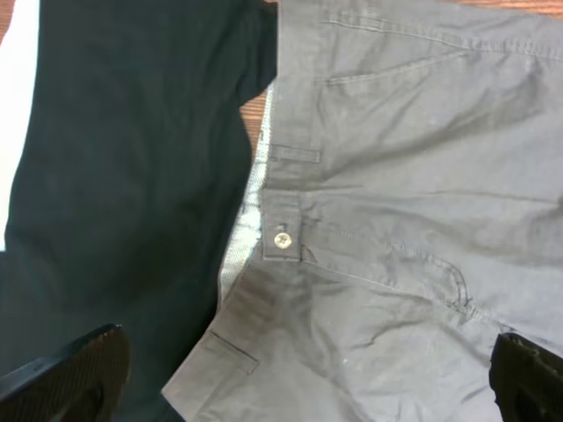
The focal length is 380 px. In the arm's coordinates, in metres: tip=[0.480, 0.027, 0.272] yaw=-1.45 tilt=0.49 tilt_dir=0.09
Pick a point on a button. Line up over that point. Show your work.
Button: at (283, 240)
Going straight down, the gripper lands at: (305, 256)
Gap right in the picture ≈ -0.021 m
Gap up in the picture ≈ 0.016 m
Picture right, in the arm's axes = (cos(yaw), sin(yaw)) = (cos(-1.45), sin(-1.45)) = (0.121, -0.993)
Picture up, in the arm's axes = (-sin(yaw), cos(yaw)) = (0.993, 0.121)
Move = gap right * picture right + gap up * picture up = -0.021 * (0.121, -0.993) + 0.016 * (0.993, 0.121) = (0.013, 0.023) m
Target = tip + move = (0.480, 0.027) + (0.013, 0.023) = (0.493, 0.050) m
Length of the move = sqrt(0.013^2 + 0.023^2) = 0.026 m
Lined up before moving (within 0.02 m)? 0.026 >= 0.02, so no
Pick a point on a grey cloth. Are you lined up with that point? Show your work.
Grey cloth: at (473, 194)
Going straight down, the gripper lands at: (305, 256)
Gap right in the picture ≈ 0.165 m
Gap up in the picture ≈ 0.064 m
Picture right, in the arm's axes = (cos(yaw), sin(yaw)) = (cos(-1.45), sin(-1.45)) = (0.121, -0.993)
Picture up, in the arm's axes = (-sin(yaw), cos(yaw)) = (0.993, 0.121)
Move = gap right * picture right + gap up * picture up = 0.165 * (0.121, -0.993) + 0.064 * (0.993, 0.121) = (0.084, -0.156) m
Target = tip + move = (0.480, 0.027) + (0.084, -0.156) = (0.564, -0.129) m
Length of the move = sqrt(0.084^2 + (-0.156)^2) = 0.177 m
Lined up (within 0.02 m)? 0.177 >= 0.02, so no
